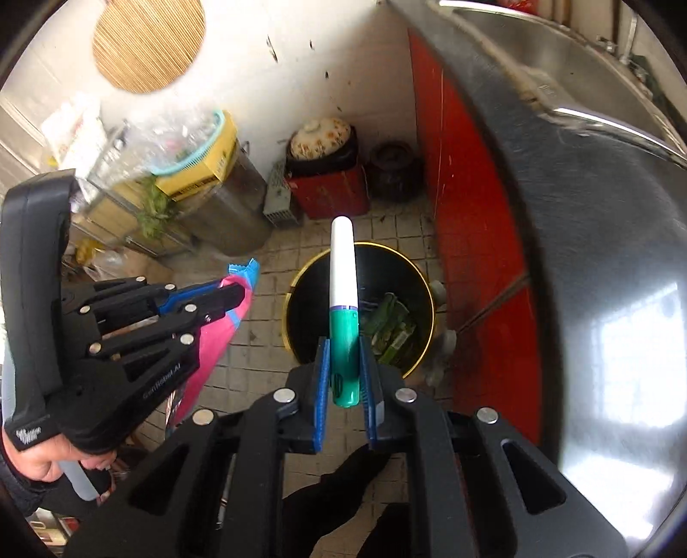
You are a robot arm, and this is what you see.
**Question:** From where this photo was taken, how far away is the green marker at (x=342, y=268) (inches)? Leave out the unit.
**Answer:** 5.4

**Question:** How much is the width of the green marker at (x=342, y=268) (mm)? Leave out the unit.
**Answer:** 14

